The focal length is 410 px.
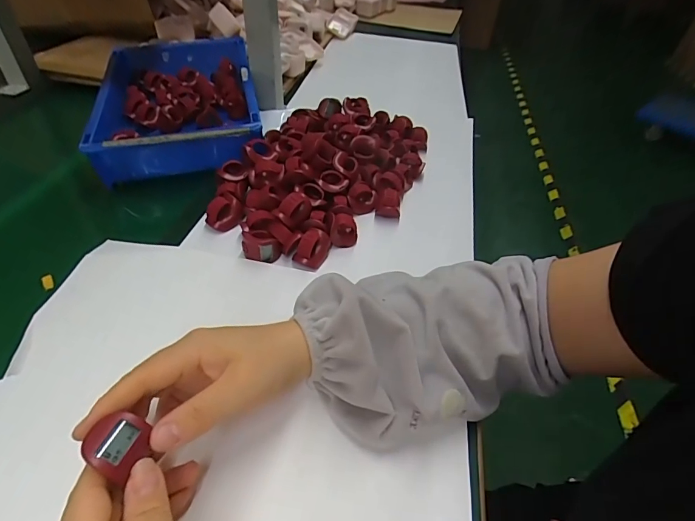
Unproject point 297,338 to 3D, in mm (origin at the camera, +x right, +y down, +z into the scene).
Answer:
(-35, 55, 286)

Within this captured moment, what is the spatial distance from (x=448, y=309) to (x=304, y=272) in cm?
16.6

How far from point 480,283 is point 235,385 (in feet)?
0.64

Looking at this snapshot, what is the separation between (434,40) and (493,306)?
0.94 metres

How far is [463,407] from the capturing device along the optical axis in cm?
28.7

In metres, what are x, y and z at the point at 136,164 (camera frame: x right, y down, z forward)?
(-0.262, -0.119, 0.504)

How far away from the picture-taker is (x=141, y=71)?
664 mm

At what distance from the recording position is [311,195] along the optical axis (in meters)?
0.46

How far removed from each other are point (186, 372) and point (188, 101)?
482 mm

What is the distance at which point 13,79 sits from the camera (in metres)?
0.71

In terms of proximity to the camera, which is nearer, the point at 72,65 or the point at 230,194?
the point at 230,194

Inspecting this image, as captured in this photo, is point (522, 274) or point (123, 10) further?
point (123, 10)

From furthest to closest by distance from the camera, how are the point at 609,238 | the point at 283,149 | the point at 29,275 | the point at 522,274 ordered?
the point at 609,238 > the point at 29,275 > the point at 283,149 > the point at 522,274

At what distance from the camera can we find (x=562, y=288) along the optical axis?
11.82 inches

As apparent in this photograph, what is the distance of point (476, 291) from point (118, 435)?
0.829 feet

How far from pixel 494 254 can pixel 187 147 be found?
4.998 feet

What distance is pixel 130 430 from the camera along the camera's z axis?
227 millimetres

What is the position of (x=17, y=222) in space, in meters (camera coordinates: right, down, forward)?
(-0.860, -0.099, 1.059)

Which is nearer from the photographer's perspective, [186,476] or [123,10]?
[186,476]

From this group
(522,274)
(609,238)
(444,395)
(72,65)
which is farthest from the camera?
(609,238)

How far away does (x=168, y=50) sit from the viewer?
0.70 meters

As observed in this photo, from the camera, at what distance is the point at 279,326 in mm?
297

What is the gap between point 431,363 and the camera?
28.8 cm
